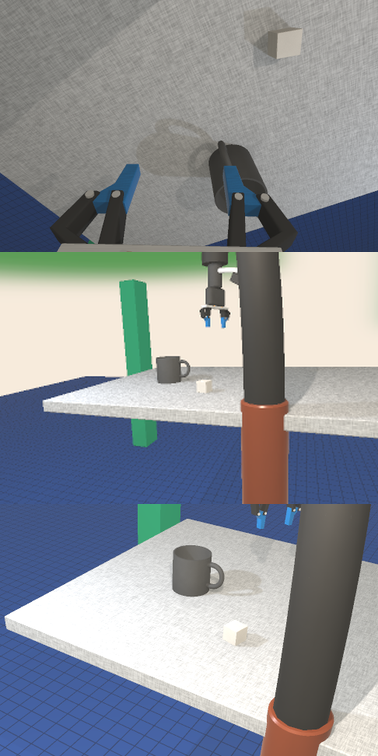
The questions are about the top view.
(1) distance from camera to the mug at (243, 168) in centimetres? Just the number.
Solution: 28.0
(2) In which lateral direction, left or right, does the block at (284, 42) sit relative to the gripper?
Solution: right
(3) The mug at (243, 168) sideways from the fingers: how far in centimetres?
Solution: right by 7.8
